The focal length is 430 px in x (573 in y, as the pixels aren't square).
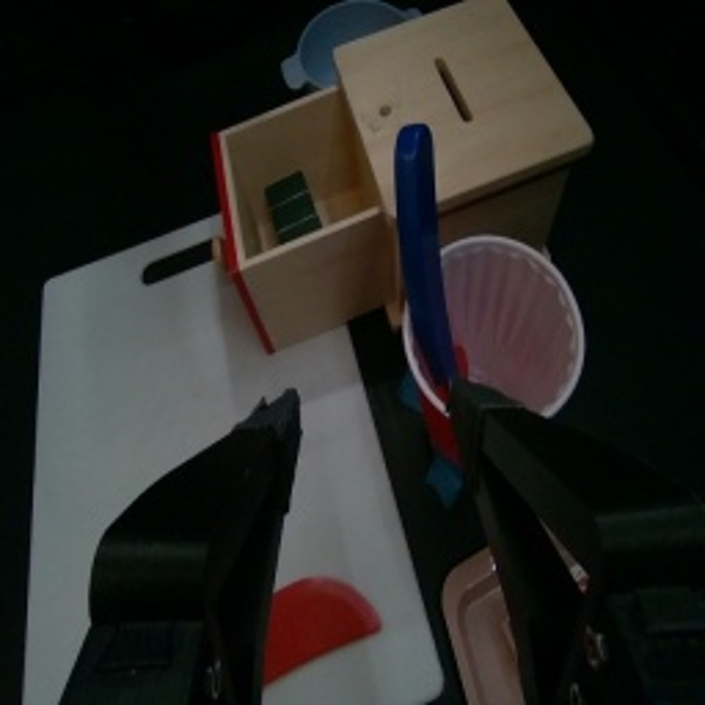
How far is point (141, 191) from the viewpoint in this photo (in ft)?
1.552

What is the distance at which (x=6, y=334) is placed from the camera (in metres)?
0.419

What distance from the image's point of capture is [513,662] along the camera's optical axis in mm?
275

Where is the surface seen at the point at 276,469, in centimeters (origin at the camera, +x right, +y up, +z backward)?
(-2.1, -2.2, -11.8)

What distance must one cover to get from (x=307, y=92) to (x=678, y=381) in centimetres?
39.2

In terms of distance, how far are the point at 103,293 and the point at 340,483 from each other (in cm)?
28.2

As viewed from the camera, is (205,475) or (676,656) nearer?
(676,656)

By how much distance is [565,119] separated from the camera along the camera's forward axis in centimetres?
29.4

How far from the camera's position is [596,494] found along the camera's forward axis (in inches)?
3.10

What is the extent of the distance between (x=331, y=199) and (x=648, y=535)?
0.389 metres

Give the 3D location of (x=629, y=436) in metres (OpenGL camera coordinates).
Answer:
(0.207, -0.042, -0.322)

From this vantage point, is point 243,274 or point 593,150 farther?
point 593,150

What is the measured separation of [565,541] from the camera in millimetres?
82

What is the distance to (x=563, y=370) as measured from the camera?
0.860 feet

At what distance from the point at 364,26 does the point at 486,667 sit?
499 mm

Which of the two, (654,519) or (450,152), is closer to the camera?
(654,519)

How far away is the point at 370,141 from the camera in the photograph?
1.016 ft

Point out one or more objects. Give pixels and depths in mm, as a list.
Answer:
- blue utensil [414, 210]: 217 mm
- drawer [320, 279]: 337 mm
